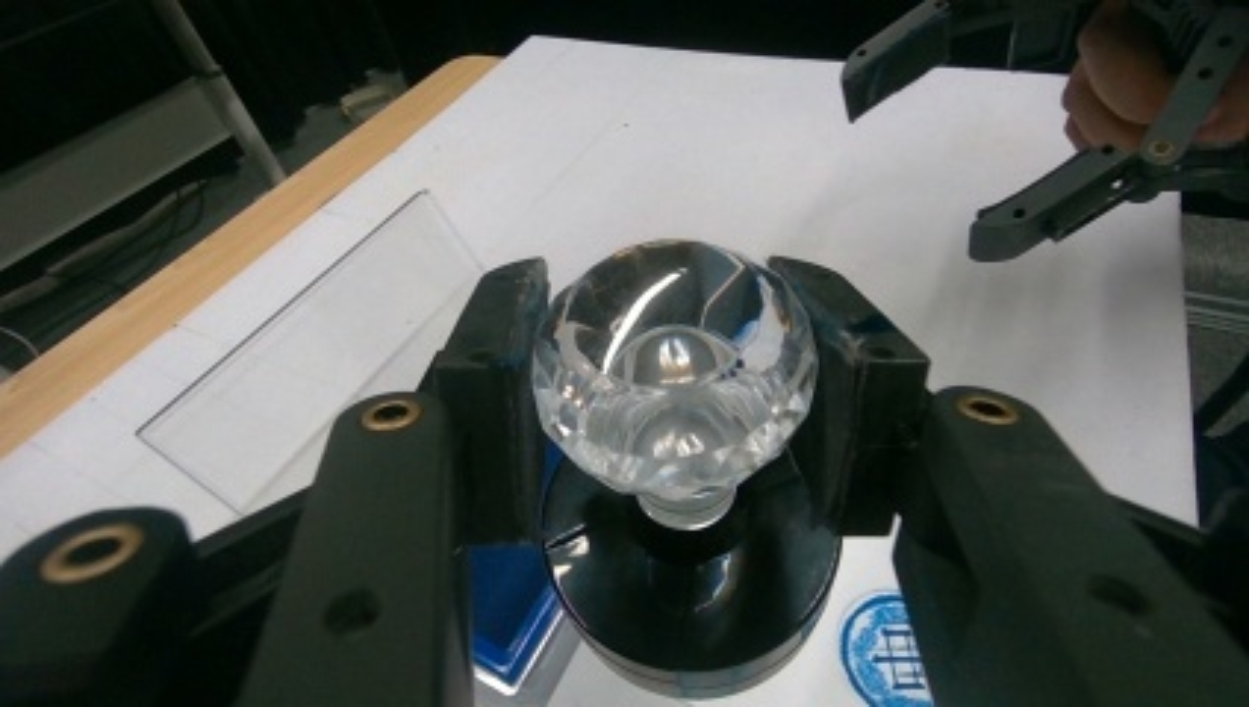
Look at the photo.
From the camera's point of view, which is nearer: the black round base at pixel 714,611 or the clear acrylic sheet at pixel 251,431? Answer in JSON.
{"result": "black round base"}
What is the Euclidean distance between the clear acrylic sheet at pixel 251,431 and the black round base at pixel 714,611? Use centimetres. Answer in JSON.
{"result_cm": 18.6}
